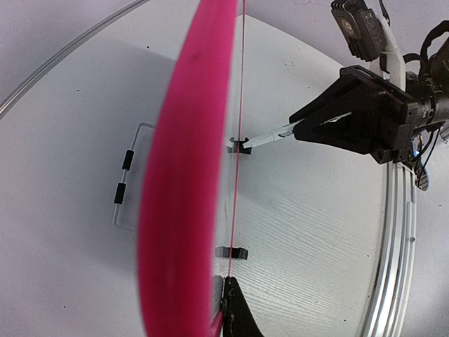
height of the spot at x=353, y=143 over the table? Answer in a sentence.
It's 164 mm up.
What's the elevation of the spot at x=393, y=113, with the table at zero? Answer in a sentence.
Its height is 211 mm.
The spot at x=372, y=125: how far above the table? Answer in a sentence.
It's 187 mm up.
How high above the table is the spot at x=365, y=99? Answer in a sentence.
It's 204 mm up.
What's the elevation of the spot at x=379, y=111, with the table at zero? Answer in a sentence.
It's 201 mm up.
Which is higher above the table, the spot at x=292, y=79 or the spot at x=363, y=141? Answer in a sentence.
The spot at x=363, y=141 is higher.
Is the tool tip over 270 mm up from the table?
No
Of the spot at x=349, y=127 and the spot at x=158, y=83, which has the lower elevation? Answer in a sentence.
The spot at x=158, y=83 is lower.
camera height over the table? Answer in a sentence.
It's 302 mm up.
